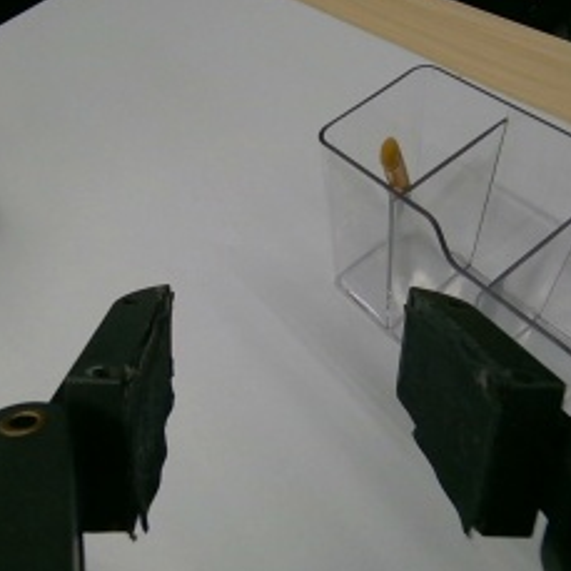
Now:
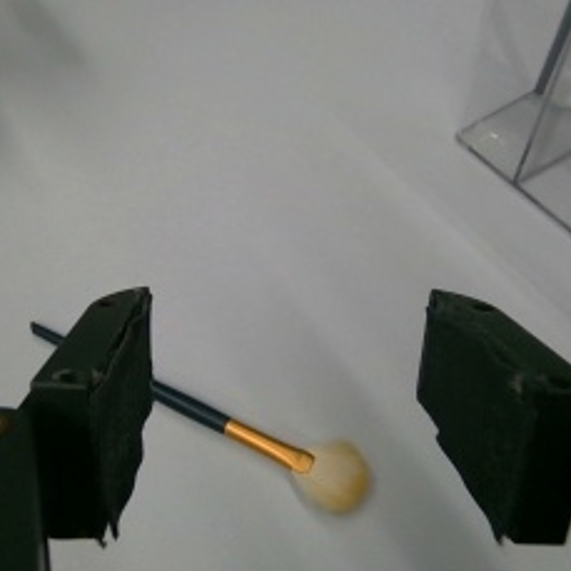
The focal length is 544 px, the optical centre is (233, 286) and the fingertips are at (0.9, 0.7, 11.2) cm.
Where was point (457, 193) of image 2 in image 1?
[337, 341]
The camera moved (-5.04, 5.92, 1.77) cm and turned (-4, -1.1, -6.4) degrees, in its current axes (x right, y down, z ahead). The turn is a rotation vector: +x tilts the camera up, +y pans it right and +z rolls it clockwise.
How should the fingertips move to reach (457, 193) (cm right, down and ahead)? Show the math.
In image 1: (337, 341)
Lens distortion: small
With the camera's turn undone = (337, 341) rotated by (4, 1.1, 6.4) degrees = (343, 315)
Disparity in y = 315 - 193 = 122 px
Pixels from centre = 315 - 286 = 29 px
Depth = (focal length * move down - pixels from centre * move ahead) / disparity = (544 * 5.92 - 29 * 1.77) / 122 = (3220.48 - 51.33) / 122 = 3169.15 / 122 = 26.0 cm
Right of the camera = (x - centre x) * depth / focal length = (457 - 233) * 26.0 / 544 = 10.7 cm
Down from the camera = (y - centre y) * depth / focal length = (193 - 286) * 26.0 / 544 = -4.4 cm
Offset = (right, down, depth) - fingertips = (10.7, -4.4, 26.0) - (0.9, 0.7, 11.2) = (9.8, -5.1, 14.8) cm
If I closed now, would that point be between the fingertips? no
